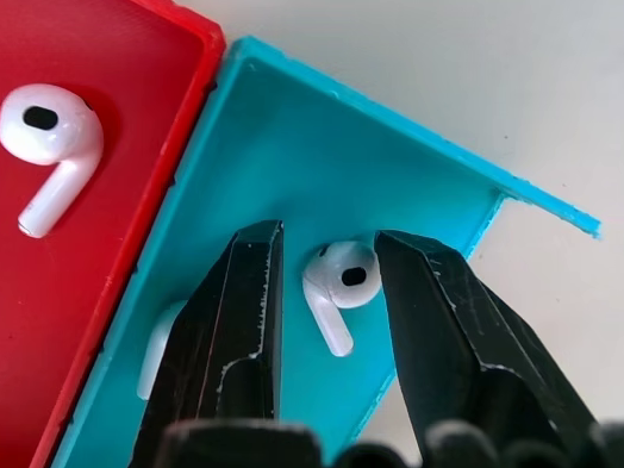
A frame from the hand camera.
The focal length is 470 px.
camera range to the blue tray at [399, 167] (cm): 10.7
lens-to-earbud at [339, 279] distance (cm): 10.2
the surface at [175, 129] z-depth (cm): 7.2
